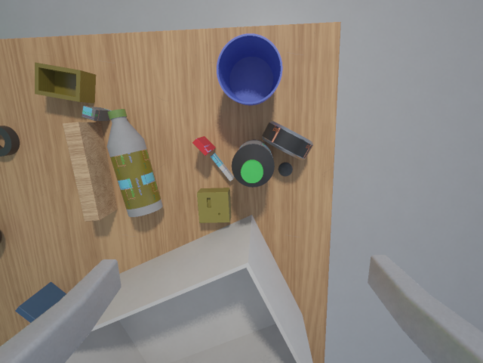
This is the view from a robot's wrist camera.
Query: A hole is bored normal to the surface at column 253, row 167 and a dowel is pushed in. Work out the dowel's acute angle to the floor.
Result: 89 degrees
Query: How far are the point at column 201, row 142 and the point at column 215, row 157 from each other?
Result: 2.2 inches
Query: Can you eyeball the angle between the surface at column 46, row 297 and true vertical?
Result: 0 degrees
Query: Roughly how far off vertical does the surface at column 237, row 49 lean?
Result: 2 degrees
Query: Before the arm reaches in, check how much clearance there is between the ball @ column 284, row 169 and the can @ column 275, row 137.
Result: 0.7 inches
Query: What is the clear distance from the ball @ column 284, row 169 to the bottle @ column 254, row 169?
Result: 0.6 inches
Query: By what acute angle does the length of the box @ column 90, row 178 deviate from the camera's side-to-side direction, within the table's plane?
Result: 85 degrees
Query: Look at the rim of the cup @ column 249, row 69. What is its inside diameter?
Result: 3.5 inches
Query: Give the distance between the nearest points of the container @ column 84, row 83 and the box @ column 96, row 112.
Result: 0.5 inches
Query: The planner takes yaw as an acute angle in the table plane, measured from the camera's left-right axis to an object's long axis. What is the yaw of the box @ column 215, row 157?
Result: 52 degrees
